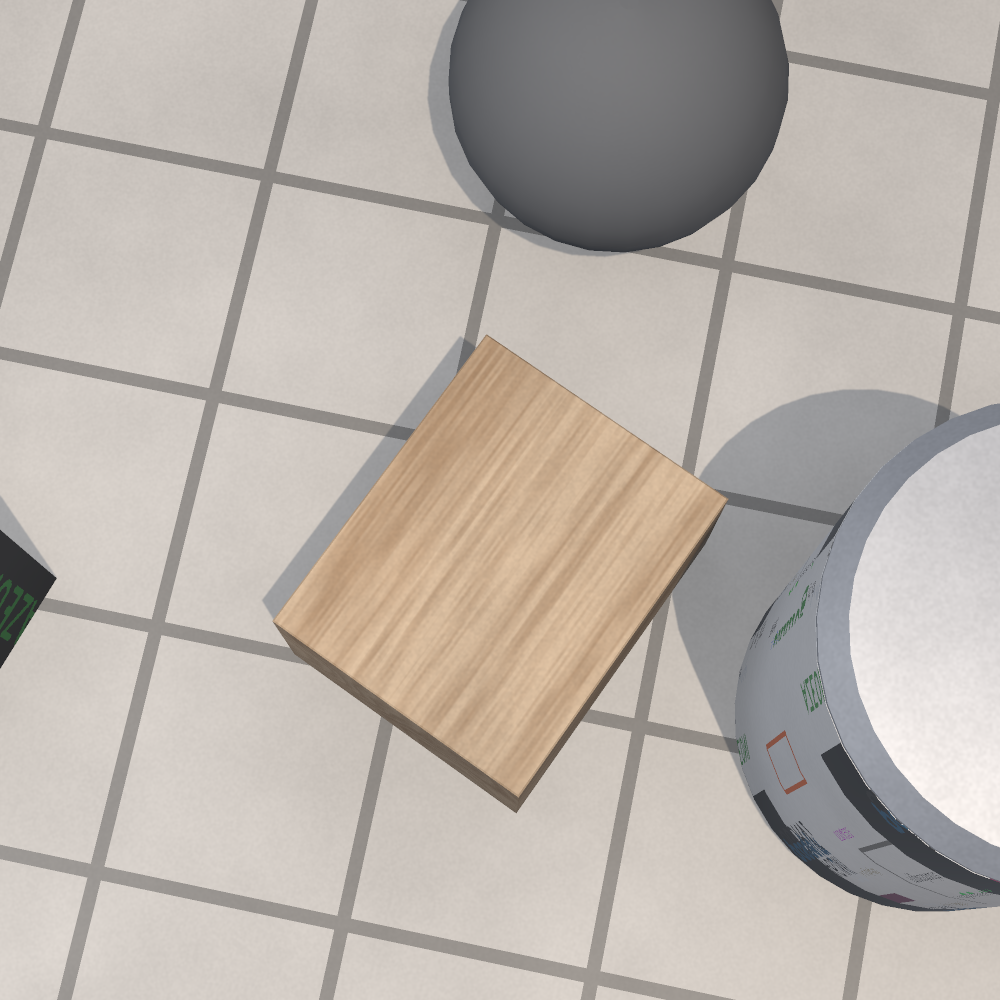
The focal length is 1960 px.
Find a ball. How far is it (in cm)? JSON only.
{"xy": [618, 111], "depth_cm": 35.5}
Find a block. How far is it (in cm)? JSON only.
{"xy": [500, 571], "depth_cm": 35.6}
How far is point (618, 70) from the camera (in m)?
0.353
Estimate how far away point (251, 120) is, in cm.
42.0
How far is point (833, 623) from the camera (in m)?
0.286
